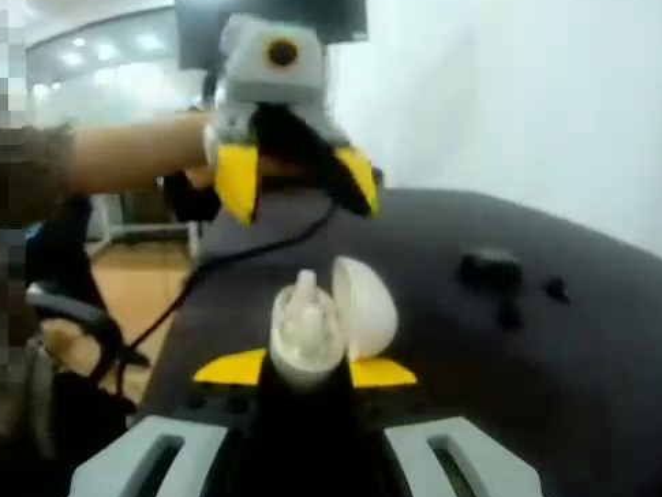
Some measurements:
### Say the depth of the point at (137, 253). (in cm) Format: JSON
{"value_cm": 210.2}

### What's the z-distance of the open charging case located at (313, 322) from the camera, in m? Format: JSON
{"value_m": 0.101}

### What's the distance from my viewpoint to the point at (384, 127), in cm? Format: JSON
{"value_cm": 126.8}

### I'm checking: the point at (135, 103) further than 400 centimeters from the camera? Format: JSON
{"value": false}

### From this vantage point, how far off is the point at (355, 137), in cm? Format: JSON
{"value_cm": 158.5}

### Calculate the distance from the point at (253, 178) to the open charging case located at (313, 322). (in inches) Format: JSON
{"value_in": 2.7}

